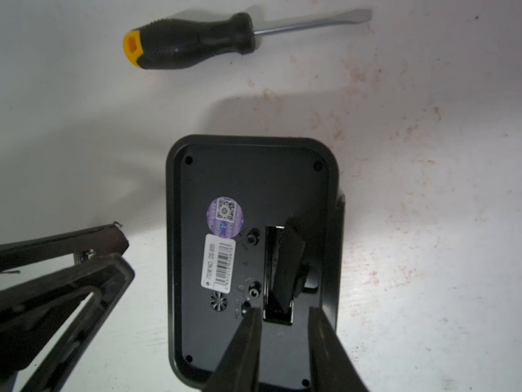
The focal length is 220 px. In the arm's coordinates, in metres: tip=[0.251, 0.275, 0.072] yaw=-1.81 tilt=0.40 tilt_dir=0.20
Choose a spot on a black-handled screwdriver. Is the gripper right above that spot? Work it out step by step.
Black-handled screwdriver: at (171, 44)
Where the gripper would land: (290, 288)
Offset right in the image ~ -0.080 m
Offset up in the image ~ 0.133 m
Image right, in the arm's axes = (cos(yaw), sin(yaw)) = (cos(-1.81), sin(-1.81)) = (-0.237, -0.972)
Image up, in the arm's axes = (-sin(yaw), cos(yaw)) = (0.972, -0.237)
Move = offset right * image right + offset up * image up = -0.080 * (-0.237, -0.972) + 0.133 * (0.972, -0.237) = (0.148, 0.046) m
Goal = tip + move = (0.251, 0.275) + (0.148, 0.046) = (0.399, 0.321) m
Distance to move = sqrt(0.148**2 + 0.046**2) = 0.155 m
Lined up (within 0.02 m)? 0.155 >= 0.02, so no
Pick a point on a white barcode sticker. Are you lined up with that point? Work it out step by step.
White barcode sticker: at (219, 247)
Where the gripper would land: (290, 288)
Offset right in the image ~ -0.044 m
Offset up in the image ~ 0.017 m
Image right, in the arm's axes = (cos(yaw), sin(yaw)) = (cos(-1.81), sin(-1.81)) = (-0.237, -0.972)
Image up, in the arm's axes = (-sin(yaw), cos(yaw)) = (0.972, -0.237)
Move = offset right * image right + offset up * image up = -0.044 * (-0.237, -0.972) + 0.017 * (0.972, -0.237) = (0.027, 0.039) m
Goal = tip + move = (0.251, 0.275) + (0.027, 0.039) = (0.278, 0.314) m
Distance to move = sqrt(0.027**2 + 0.039**2) = 0.047 m
Lined up (within 0.02 m)? 0.047 >= 0.02, so no
